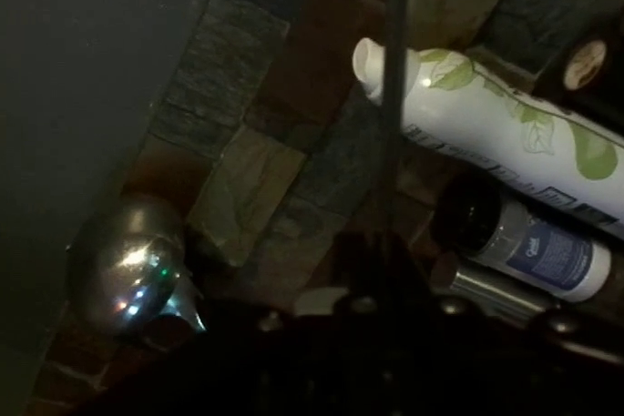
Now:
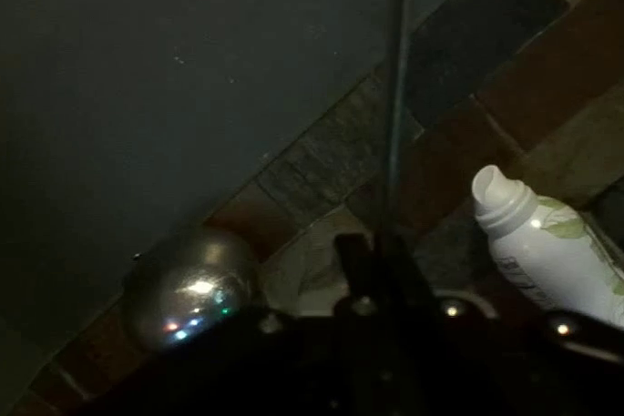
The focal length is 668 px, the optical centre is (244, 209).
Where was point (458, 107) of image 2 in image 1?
out of view
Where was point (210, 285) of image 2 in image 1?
[142, 252]
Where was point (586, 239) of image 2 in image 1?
[477, 81]
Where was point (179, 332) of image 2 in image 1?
[130, 308]
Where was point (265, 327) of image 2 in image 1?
on the gripper
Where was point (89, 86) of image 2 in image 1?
out of view
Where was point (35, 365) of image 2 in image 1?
[30, 371]
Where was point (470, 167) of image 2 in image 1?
[348, 45]
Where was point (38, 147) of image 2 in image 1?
out of view
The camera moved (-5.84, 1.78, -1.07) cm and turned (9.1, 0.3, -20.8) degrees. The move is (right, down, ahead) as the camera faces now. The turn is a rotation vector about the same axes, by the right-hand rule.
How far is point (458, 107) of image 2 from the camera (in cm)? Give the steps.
Same point in image 1: out of view, so can't triangulate
Depth: about 38.9 cm
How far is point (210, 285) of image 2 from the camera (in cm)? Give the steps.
Same point in image 1: (142, 252)
Lens distortion: small
Without the rotation = (142, 252) rotated by (-9.1, -0.3, 20.8) degrees = (108, 317)
Disparity in x = 108 - 210 = -102 px
Pixels from centre = 108 - 244 = -136 px
Depth = (focal length * move right - pixels from centre * move ahead) / disparity = (668 * (-5.84) - (-136) * (-1.07)) / (-102) = (-3901.12 - 145.52) / (-102) = -4046.64 / (-102) = 39.7 cm
